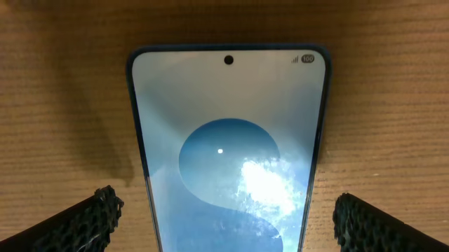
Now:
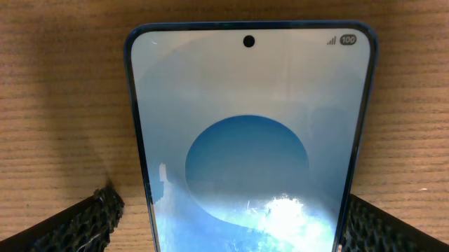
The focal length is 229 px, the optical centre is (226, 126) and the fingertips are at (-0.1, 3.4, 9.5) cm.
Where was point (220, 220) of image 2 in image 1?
[209, 203]
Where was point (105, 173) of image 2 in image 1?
[110, 168]
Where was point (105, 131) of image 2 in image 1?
[110, 132]
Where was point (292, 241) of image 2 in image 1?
[268, 219]
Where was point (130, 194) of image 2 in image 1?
[132, 185]
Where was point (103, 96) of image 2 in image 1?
[108, 103]
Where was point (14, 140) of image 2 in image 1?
[30, 141]
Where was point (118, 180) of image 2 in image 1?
[122, 173]
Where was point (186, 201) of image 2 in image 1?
[180, 189]
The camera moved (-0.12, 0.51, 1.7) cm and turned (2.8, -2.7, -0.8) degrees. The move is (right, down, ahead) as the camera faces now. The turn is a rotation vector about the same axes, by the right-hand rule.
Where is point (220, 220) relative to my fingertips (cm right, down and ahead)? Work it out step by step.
Same point in image 1: (209, 203)
Lens distortion: small
Without the rotation = (209, 203) rotated by (-2.8, 2.7, 0.8) degrees = (218, 215)
Parallax in y = 215 - 220 = -5 px, too small to triangulate
Depth by eye: about 8.8 cm
Right of the camera = (x - centre x) * depth / focal length = (220 - 226) * 8.8 / 229 = -0.2 cm
Down from the camera = (y - centre y) * depth / focal length = (220 - 126) * 8.8 / 229 = 3.6 cm
Offset = (right, down, depth) - fingertips = (-0.2, 3.6, 8.8) - (-0.1, 3.4, 9.5) = (-0.1, 0.2, -0.7) cm
Between the fingers? yes
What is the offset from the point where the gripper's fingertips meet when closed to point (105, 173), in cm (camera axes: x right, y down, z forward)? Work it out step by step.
Same point in image 1: (110, 168)
Lens distortion: small
Without the rotation = (110, 168) rotated by (-2.8, 2.7, 0.8) degrees = (122, 177)
Parallax in x = 122 - 105 = 17 px
Pixels from centre = 122 - 226 = -104 px
Depth = (focal length * move right - pixels from centre * move ahead) / parallax = (229 * (-0.12) - (-104) * 1.7) / 17 = (-27.48 - (-176.8)) / 17 = 149.32 / 17 = 8.8 cm
Right of the camera = (x - centre x) * depth / focal length = (105 - 226) * 8.8 / 229 = -4.6 cm
Down from the camera = (y - centre y) * depth / focal length = (173 - 126) * 8.8 / 229 = 1.8 cm
Offset = (right, down, depth) - fingertips = (-4.6, 1.8, 8.8) - (-0.1, 3.4, 9.5) = (-4.5, -1.6, -0.7) cm
Between the fingers? maybe
